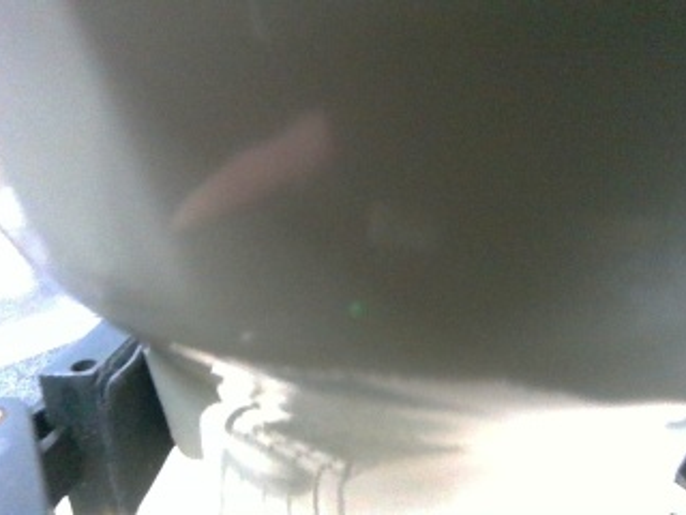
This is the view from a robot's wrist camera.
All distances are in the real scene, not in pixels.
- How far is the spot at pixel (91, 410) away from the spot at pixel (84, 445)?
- Approximately 0.006 meters.
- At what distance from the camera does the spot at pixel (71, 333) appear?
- Maybe 1.451 meters.
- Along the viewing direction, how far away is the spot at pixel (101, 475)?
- It's about 0.070 meters away.
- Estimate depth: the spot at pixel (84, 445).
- Looks like 0.069 meters.
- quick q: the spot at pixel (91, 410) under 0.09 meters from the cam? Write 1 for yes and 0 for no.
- 1
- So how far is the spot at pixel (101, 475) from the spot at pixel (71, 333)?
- 1.603 meters
